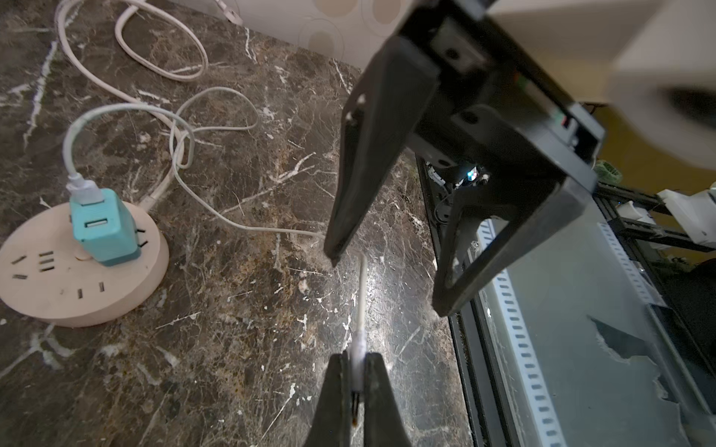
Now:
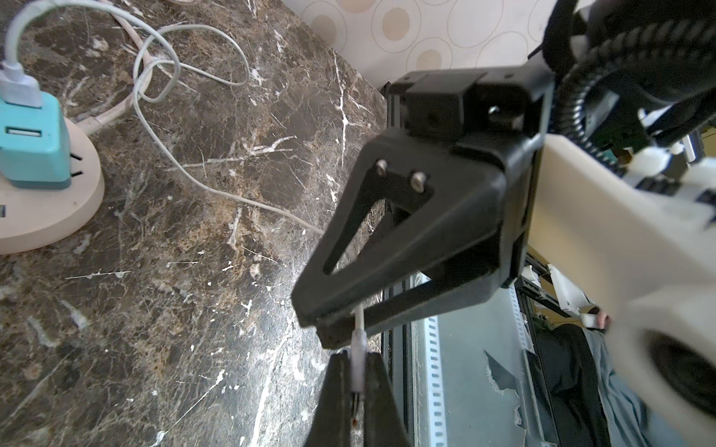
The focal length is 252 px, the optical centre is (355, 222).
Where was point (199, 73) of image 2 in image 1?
[220, 129]
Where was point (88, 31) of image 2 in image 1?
[135, 131]
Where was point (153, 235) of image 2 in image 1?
[212, 277]
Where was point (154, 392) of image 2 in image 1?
[240, 412]
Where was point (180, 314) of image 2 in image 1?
[246, 339]
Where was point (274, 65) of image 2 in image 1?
[281, 97]
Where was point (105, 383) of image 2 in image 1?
[200, 408]
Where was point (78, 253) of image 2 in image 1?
[161, 306]
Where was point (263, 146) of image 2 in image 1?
[286, 172]
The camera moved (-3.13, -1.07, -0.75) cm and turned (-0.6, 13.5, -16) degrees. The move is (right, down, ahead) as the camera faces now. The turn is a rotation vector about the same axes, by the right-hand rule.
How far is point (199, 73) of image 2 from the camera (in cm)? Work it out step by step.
Same point in image 1: (220, 129)
Lens distortion: small, but non-square pixels can throw off triangulation
Estimated depth ≈ 30.3 cm
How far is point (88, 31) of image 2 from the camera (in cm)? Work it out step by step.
Same point in image 1: (135, 131)
Lens distortion: small, but non-square pixels can throw off triangulation
Estimated depth ≈ 24.3 cm
